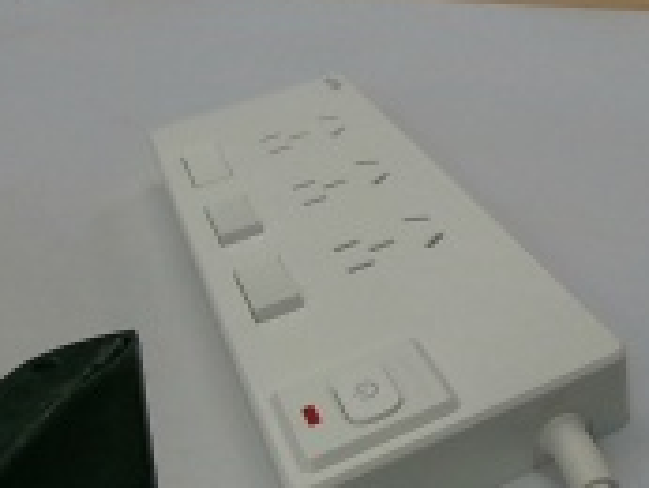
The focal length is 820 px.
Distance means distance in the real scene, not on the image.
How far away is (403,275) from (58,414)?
0.16m

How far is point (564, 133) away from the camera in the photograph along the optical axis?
326mm

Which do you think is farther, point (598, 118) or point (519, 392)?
point (598, 118)

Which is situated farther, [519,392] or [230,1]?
[230,1]

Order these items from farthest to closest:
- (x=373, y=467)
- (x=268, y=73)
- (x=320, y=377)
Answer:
(x=268, y=73) → (x=320, y=377) → (x=373, y=467)

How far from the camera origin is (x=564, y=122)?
1.095ft

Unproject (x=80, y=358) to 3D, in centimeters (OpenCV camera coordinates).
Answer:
(-2.5, 1.2, 8.8)

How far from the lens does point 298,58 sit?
45.4 centimetres

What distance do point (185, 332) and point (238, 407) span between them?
0.04 meters

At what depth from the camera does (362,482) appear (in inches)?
6.97

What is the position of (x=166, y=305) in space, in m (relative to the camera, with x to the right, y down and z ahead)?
(-0.052, 0.021, 0.285)

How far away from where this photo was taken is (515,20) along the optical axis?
1.434 ft

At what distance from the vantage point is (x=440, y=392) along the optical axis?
18.4 centimetres

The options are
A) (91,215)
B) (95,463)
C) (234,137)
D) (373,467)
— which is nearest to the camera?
(95,463)

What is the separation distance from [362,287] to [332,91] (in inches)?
5.47

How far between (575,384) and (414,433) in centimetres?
4.0

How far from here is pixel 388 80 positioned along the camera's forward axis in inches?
15.96

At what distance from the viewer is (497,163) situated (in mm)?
318

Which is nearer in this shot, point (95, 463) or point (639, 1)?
point (95, 463)

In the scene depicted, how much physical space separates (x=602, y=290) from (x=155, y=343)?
0.465ft

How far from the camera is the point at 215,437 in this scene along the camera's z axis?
0.747ft

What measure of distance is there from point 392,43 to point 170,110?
120mm

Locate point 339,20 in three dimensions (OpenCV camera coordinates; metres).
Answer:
(0.011, -0.129, 0.491)
